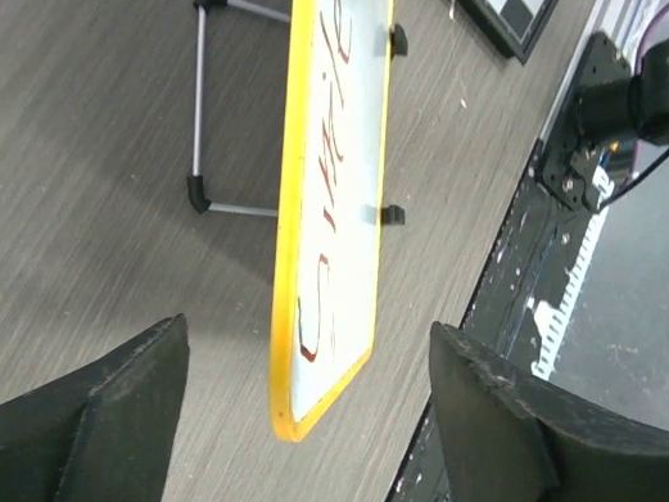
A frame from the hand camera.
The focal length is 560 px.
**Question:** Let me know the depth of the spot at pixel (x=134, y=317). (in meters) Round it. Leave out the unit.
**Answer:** 0.36

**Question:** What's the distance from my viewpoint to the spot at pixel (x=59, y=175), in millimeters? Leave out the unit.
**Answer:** 336

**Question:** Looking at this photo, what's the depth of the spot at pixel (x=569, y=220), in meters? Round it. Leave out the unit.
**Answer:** 0.59

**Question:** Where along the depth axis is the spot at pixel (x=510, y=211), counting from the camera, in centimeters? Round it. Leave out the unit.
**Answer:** 55

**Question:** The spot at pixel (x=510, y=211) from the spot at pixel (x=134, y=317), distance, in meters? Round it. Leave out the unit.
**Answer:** 0.36

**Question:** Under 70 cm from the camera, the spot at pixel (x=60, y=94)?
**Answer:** Yes

